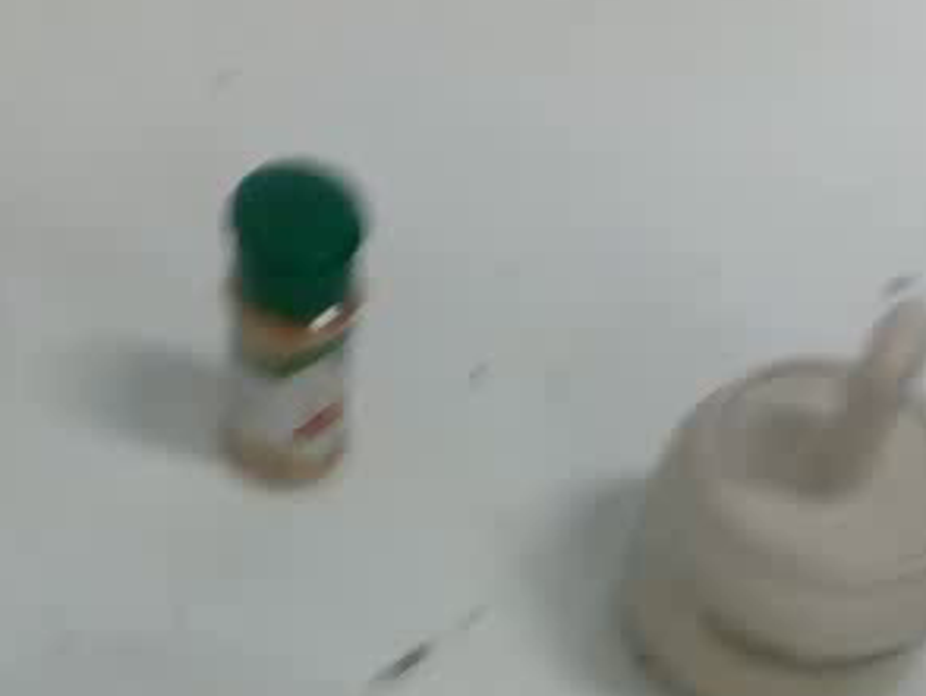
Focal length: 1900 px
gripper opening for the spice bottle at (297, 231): 3.1cm
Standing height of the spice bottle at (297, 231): 10.2cm
